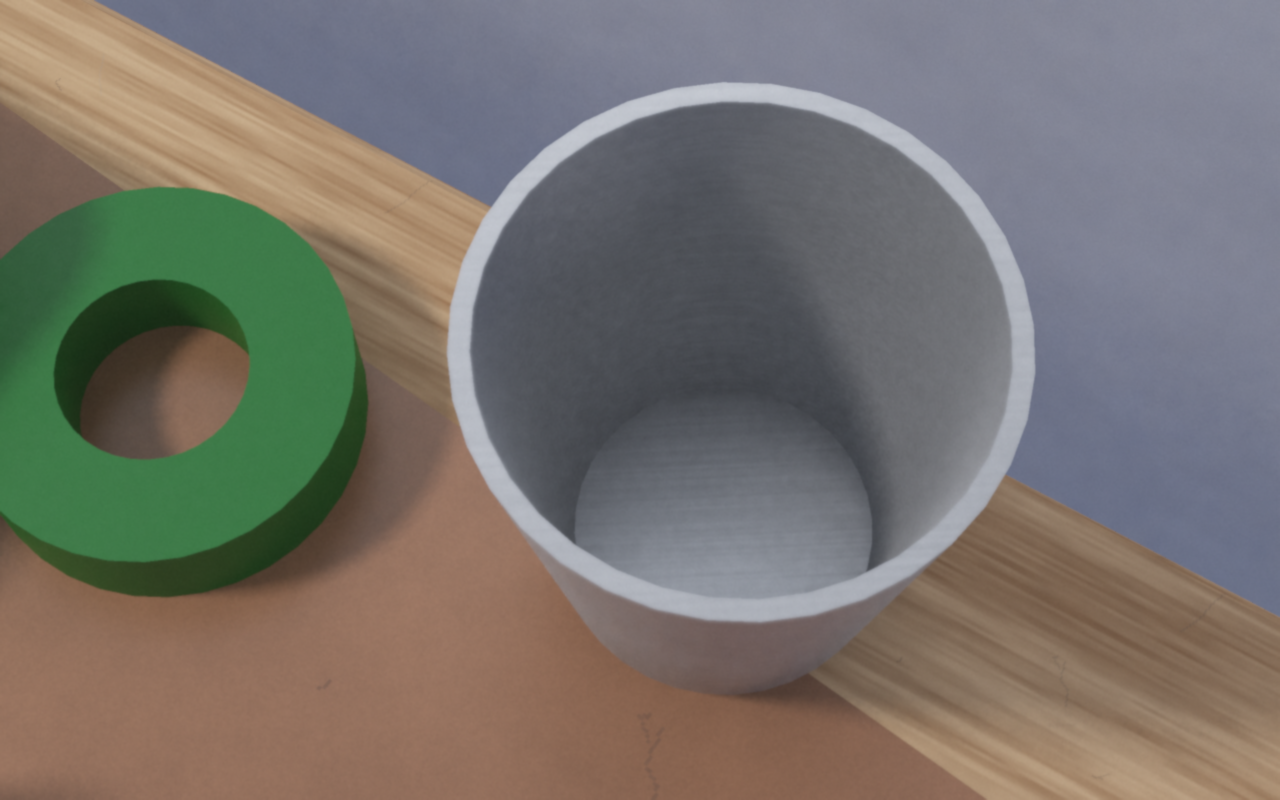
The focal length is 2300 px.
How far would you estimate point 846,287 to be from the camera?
1.159 ft

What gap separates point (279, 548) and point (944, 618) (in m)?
0.110

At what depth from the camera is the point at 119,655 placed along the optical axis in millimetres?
377

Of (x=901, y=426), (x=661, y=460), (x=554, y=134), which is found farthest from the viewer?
(x=554, y=134)

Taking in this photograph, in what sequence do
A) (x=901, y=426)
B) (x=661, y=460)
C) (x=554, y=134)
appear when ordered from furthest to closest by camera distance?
(x=554, y=134) → (x=661, y=460) → (x=901, y=426)

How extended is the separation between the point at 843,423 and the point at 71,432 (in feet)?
0.413

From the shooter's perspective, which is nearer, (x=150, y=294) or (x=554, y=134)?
(x=150, y=294)

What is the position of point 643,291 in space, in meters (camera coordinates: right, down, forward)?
(0.001, -0.017, 0.359)

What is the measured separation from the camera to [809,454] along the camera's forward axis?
38.6cm

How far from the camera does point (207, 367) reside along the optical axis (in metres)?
0.397

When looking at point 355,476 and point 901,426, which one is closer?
point 901,426

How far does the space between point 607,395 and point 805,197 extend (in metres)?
0.056

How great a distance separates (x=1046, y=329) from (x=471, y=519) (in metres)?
0.536

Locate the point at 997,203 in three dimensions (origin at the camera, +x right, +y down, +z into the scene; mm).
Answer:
(128, -70, 824)

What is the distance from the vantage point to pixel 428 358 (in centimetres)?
39.7

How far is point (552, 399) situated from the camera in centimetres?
35.7

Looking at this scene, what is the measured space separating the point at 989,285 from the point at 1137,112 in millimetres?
432

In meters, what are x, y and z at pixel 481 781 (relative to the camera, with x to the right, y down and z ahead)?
(-0.025, 0.061, 0.369)

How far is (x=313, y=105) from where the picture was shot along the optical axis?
1.087m

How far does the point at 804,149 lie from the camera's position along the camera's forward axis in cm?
33.0

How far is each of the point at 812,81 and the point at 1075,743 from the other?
479 millimetres

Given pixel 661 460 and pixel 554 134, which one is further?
pixel 554 134

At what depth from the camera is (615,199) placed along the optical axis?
33.5cm
